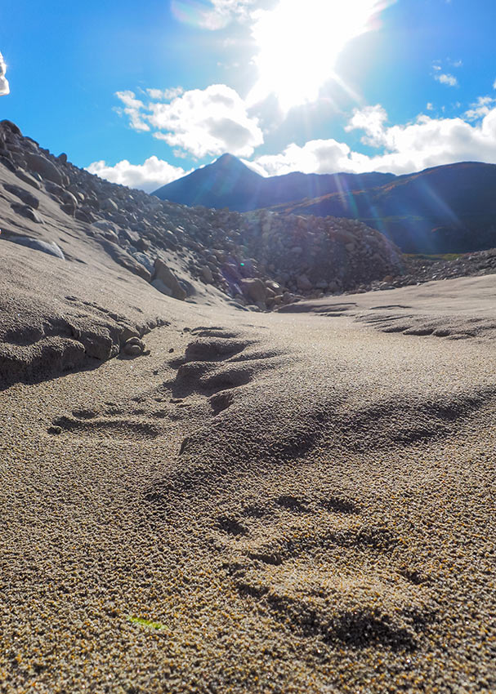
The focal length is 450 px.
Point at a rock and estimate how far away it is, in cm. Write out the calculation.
Position in the image: (38, 245)
Endpoints: (6, 237), (63, 253)
Apparent size = √((63 - 6)² + (253 - 237)²) = 59 px
Real size ≈ 38.0 cm
Depth = focal length · real size / apparent size = 450 · 38.0 / 59 = 289.8 cm
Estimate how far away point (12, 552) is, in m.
1.209
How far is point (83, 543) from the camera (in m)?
1.222
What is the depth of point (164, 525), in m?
1.243
